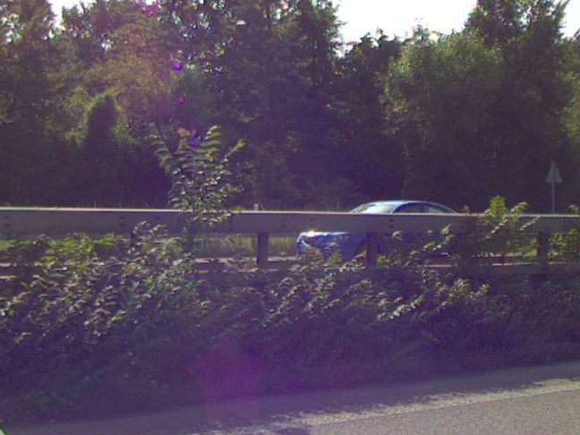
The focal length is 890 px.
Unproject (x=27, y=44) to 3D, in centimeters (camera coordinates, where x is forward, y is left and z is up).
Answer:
(3514, 1073, 676)

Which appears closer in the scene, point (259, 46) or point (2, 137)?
point (2, 137)

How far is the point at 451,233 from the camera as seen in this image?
9705mm

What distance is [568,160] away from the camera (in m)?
47.9

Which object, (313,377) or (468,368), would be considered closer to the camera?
(313,377)

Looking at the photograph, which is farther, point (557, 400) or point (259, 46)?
point (259, 46)

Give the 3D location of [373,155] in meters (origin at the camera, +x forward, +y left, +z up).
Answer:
(46.26, -4.21, 3.10)

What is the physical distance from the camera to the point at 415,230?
9.23 meters

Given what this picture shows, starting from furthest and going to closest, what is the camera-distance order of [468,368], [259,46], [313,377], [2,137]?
[259,46] → [2,137] → [468,368] → [313,377]

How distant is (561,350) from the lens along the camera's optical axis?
29.9 ft

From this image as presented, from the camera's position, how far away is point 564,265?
33.4 ft

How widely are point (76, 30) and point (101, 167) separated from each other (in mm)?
22819

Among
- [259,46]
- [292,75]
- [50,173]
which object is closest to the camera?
[50,173]

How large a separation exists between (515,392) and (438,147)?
39374mm

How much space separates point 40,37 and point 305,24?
1606 cm

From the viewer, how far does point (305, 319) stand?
757 cm

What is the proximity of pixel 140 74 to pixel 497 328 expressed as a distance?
98.4 feet

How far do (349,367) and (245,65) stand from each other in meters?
37.8

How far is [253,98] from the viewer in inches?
2099

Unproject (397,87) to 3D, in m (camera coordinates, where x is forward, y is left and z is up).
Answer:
(42.02, -4.94, 5.86)

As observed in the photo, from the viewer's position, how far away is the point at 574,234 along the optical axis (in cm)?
1070

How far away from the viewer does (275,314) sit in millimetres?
7302

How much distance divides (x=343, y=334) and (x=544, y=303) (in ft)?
9.09
